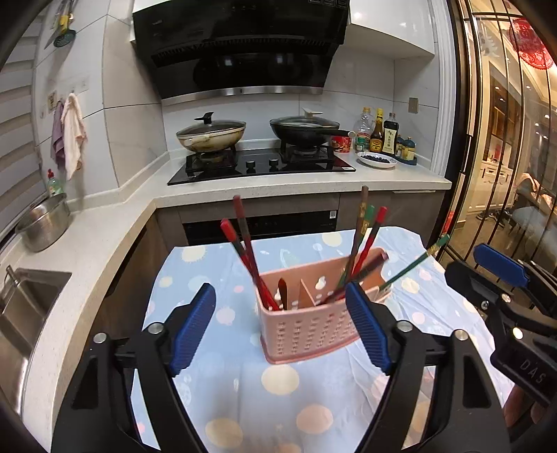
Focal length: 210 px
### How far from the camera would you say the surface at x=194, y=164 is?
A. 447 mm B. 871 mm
B.

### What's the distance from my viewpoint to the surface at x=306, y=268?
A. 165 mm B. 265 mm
B.

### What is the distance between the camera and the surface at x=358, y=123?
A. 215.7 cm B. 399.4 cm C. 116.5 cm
C.

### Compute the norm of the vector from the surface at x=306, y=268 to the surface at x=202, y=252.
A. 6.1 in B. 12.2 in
B.

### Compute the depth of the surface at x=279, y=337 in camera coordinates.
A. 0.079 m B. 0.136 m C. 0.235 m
C.

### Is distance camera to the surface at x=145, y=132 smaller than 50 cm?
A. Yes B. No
B.

